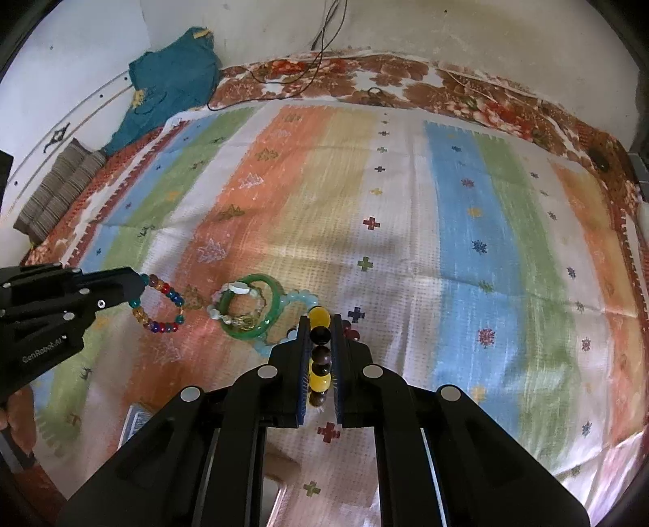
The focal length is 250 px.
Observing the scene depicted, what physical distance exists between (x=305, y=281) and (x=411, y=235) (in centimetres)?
13.5

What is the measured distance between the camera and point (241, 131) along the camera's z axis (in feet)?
1.479

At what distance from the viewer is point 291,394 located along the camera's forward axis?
7.2 cm

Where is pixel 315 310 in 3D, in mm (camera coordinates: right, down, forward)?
(-5, 24, 132)

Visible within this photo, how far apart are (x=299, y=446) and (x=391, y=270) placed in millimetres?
197

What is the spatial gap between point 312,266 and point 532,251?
305 millimetres

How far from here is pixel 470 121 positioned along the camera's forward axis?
1.488ft

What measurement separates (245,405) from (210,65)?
105.3 centimetres

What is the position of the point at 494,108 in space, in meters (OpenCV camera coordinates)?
(0.462, -0.426, 0.455)

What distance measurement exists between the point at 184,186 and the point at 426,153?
42.3cm

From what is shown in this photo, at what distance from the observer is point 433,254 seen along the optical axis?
26.5cm

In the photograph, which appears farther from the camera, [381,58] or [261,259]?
[381,58]

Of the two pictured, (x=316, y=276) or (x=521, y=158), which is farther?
(x=521, y=158)

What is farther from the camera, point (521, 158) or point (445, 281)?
point (521, 158)

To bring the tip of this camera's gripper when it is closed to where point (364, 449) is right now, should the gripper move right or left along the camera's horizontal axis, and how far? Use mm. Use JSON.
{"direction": "right", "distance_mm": 33}

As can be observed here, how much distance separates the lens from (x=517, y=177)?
343 millimetres

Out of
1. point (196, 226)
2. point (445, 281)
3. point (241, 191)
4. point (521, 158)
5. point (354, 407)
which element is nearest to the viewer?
point (354, 407)

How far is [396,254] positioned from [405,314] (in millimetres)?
70

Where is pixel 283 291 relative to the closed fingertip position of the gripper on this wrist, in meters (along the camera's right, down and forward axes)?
(-0.044, -0.009, 0.129)

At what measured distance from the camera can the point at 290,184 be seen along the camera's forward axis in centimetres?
34.7

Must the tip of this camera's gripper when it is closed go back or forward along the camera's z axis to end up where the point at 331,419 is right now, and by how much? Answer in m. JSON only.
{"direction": "forward", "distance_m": 0.058}

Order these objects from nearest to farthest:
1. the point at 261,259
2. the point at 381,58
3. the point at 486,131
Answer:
the point at 261,259 → the point at 486,131 → the point at 381,58

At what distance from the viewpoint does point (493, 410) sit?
0.560 ft

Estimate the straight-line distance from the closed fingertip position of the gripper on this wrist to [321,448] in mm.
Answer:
130

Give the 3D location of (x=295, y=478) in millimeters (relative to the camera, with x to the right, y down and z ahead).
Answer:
(-25, 186, 157)

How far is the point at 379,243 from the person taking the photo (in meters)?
0.278

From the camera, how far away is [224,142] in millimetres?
432
